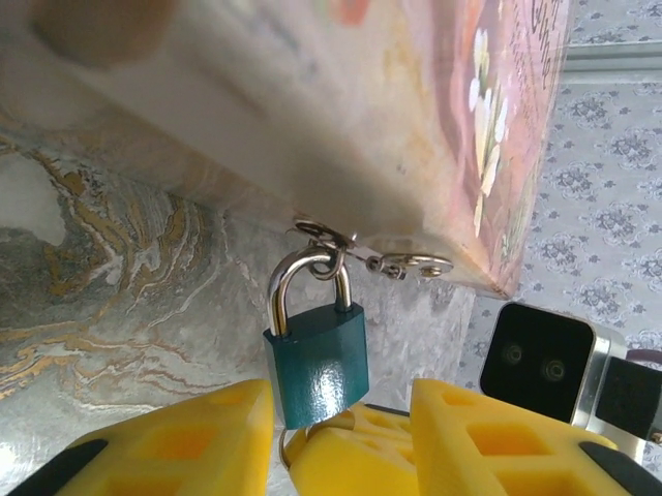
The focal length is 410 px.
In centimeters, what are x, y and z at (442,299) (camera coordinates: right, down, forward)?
(11.1, 5.3, 42.4)

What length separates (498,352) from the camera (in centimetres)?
16.4

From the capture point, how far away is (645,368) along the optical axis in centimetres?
13.6

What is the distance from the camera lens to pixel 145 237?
0.372 feet

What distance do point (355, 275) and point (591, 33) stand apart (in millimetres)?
611

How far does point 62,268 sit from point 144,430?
51 mm

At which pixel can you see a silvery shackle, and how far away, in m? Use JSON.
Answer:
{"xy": [281, 288], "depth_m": 0.085}

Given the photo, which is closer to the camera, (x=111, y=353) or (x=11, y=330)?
(x=11, y=330)

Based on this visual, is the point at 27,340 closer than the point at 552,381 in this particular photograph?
Yes

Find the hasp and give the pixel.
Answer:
[341, 241]

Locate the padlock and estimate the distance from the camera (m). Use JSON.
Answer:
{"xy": [319, 362], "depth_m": 0.091}

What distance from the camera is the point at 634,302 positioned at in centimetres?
56.3

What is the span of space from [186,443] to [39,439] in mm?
54

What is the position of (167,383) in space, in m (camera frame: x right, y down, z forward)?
(-0.054, 0.044, 0.130)

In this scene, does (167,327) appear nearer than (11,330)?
No

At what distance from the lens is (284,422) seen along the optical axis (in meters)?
0.093

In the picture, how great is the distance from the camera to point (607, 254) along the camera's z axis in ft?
1.930

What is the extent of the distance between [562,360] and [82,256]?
6.17 inches

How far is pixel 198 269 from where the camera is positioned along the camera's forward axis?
0.434 ft

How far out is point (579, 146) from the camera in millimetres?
632
